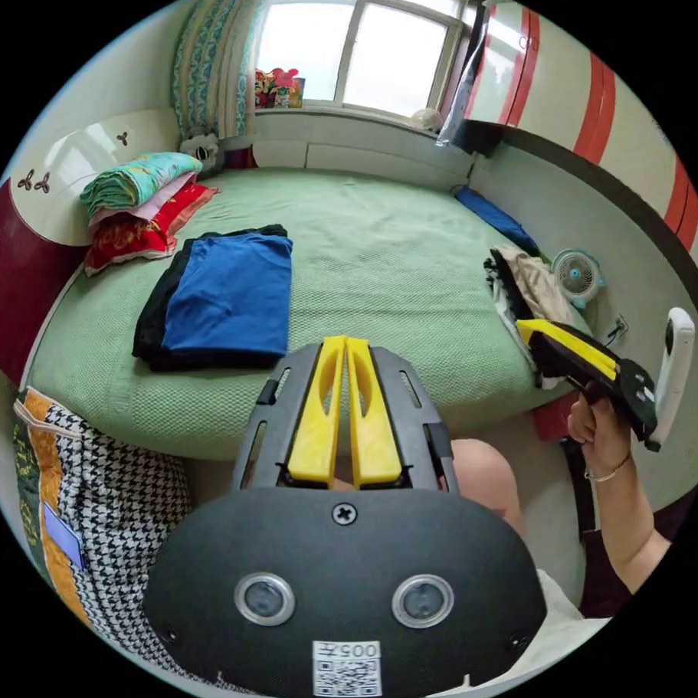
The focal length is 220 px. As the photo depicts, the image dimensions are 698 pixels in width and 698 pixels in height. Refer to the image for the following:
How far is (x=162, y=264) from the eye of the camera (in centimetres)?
50.8

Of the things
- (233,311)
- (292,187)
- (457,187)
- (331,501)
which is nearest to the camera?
(331,501)

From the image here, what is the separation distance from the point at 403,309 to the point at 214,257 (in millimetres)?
494

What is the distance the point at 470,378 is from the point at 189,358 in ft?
1.970

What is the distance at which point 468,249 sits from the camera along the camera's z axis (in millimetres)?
823

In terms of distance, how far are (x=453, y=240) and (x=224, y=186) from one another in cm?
133.3

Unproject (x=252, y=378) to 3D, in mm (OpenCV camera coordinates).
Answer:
(-184, 56, 384)

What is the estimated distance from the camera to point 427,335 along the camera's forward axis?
1.617 feet

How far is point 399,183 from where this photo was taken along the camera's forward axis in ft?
4.615

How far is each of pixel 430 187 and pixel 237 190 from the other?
159.9cm

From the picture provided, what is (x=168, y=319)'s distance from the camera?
351 millimetres

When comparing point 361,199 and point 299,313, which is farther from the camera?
point 361,199

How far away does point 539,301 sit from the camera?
0.459m

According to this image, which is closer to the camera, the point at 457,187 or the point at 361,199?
the point at 361,199

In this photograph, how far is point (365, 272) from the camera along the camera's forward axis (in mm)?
595

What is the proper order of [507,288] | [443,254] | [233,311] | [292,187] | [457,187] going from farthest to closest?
[457,187] → [292,187] → [443,254] → [507,288] → [233,311]

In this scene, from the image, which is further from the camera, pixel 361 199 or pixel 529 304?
pixel 361 199

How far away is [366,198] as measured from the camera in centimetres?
101.8

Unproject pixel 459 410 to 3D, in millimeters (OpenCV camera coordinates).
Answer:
(244, 135, 429)

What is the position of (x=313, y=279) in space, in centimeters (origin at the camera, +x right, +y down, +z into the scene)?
(-9.2, -18.1, 53.9)

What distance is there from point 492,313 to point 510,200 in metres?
1.503

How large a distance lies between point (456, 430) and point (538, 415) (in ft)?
3.018

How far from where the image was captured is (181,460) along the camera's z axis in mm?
536
